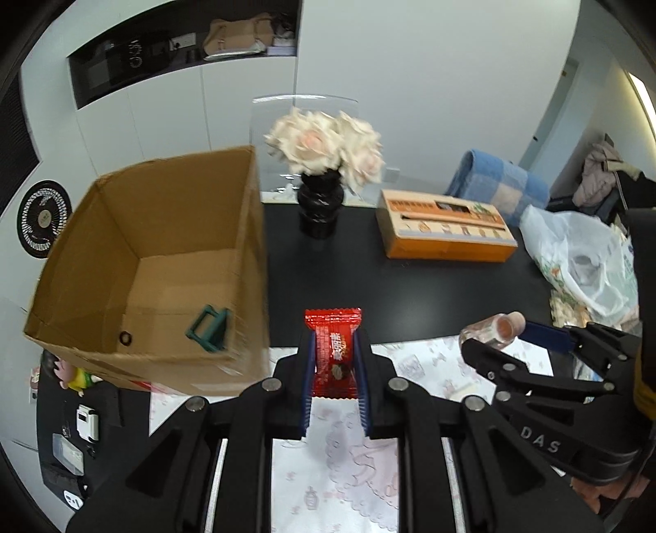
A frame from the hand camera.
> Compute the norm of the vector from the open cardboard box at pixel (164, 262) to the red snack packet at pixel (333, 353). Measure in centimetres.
I'd say 44.7 cm.
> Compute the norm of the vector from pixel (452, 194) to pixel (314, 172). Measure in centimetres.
I'd say 64.3 cm.
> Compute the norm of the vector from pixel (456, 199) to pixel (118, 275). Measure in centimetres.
I'd say 74.3 cm.
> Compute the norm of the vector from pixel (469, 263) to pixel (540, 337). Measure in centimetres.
I'd say 41.7 cm.
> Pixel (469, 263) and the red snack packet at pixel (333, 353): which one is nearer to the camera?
The red snack packet at pixel (333, 353).
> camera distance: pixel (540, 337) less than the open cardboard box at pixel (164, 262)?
Yes.
